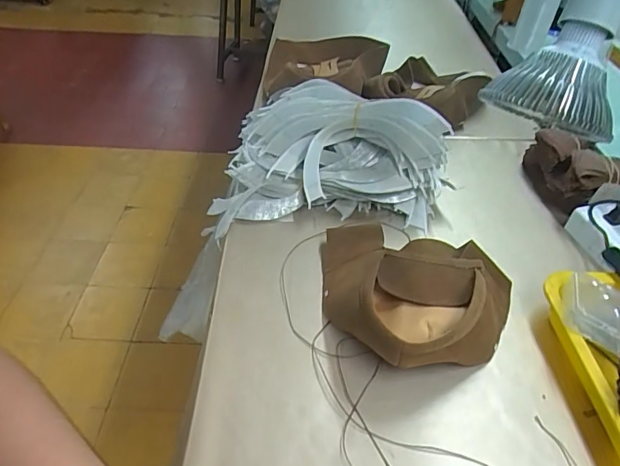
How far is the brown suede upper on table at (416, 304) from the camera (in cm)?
50.6
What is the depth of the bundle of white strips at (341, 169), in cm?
65.7
